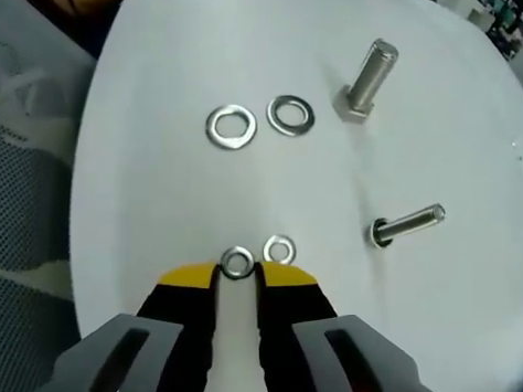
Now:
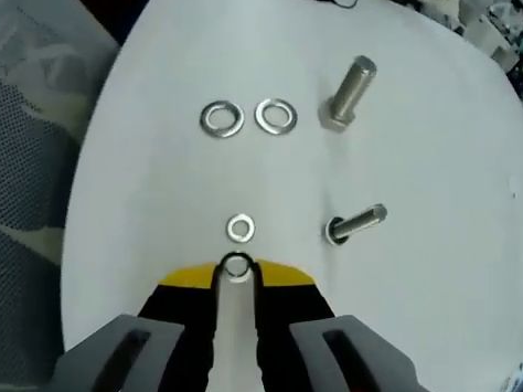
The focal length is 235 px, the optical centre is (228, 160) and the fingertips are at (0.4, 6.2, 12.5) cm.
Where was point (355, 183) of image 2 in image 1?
[387, 177]
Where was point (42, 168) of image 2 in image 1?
[34, 204]
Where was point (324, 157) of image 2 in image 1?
[351, 153]
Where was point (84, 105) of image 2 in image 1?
[68, 126]
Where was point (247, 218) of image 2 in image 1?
[285, 240]
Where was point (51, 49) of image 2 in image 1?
[24, 76]
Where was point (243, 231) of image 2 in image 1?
[283, 253]
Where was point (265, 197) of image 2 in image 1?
[295, 205]
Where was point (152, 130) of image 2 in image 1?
[152, 148]
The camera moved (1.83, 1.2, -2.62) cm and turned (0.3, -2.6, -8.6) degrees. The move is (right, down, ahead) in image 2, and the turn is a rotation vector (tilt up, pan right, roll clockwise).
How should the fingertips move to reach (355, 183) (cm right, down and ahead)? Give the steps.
In image 1: (387, 177)
Lens distortion: too large to triangulate
Depth ≈ 16.6 cm
Right of the camera ≈ 10.1 cm
Down from the camera ≈ 1.9 cm
Offset = (right, down, depth) − fingertips = (10.1, 1.9, 16.6) − (0.4, 6.2, 12.5) = (9.7, -4.3, 4.1) cm
Between the fingers? no
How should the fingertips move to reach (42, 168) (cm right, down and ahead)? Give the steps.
In image 1: (34, 204)
Lens distortion: too large to triangulate
Depth ≈ 16.3 cm
Right of the camera ≈ -16.8 cm
Down from the camera ≈ 0.7 cm
Offset = (right, down, depth) − fingertips = (-16.8, 0.7, 16.3) − (0.4, 6.2, 12.5) = (-17.2, -5.5, 3.8) cm
Between the fingers? no
